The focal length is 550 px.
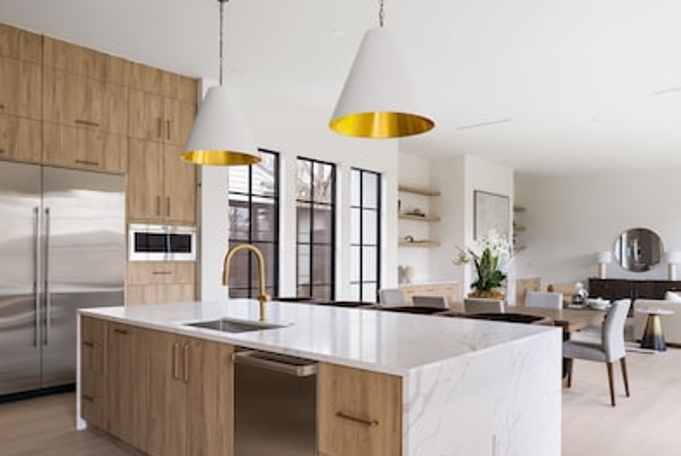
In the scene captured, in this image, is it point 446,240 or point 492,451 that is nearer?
point 492,451

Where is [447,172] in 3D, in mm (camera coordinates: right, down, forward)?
(1786, -901, 8982)

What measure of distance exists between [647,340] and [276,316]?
202 inches

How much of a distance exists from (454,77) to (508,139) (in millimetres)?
2886

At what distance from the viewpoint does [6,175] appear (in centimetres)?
414

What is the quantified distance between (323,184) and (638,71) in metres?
3.54

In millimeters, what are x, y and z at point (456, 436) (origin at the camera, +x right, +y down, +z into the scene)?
(402, 717, 1819)

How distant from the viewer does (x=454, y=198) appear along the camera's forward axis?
349 inches

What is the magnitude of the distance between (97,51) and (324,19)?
2.01 metres

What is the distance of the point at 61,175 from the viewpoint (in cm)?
443

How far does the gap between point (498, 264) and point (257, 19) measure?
282 cm

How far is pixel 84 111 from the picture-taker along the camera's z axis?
4.59 meters

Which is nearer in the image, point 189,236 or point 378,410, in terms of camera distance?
point 378,410

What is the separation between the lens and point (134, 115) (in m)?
4.91

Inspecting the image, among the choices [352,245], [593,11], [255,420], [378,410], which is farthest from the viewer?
[352,245]

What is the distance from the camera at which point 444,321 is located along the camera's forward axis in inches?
107

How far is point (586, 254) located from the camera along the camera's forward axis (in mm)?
10521

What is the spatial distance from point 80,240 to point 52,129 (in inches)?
34.6

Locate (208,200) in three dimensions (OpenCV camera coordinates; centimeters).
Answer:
(-125, -25, 532)

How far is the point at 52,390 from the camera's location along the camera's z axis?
171 inches

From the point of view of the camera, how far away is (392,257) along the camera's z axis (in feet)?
24.5

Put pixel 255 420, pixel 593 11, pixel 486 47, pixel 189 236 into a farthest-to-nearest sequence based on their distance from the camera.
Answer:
pixel 189 236 > pixel 486 47 > pixel 593 11 > pixel 255 420
